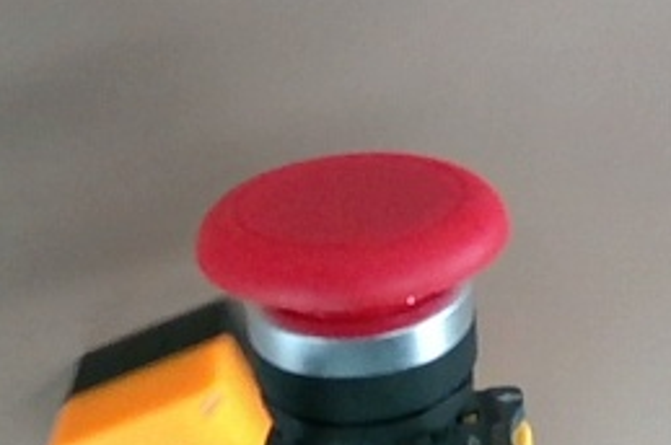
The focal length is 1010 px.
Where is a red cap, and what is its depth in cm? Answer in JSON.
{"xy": [348, 241], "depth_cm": 12.2}
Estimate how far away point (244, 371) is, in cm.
40.0
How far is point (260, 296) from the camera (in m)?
0.120
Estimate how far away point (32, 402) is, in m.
0.432
